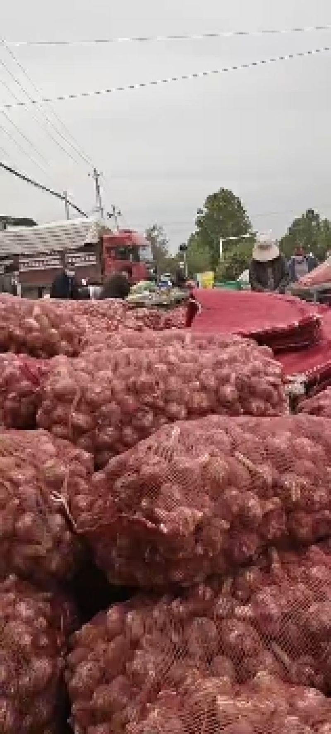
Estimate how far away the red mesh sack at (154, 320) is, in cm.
287.9
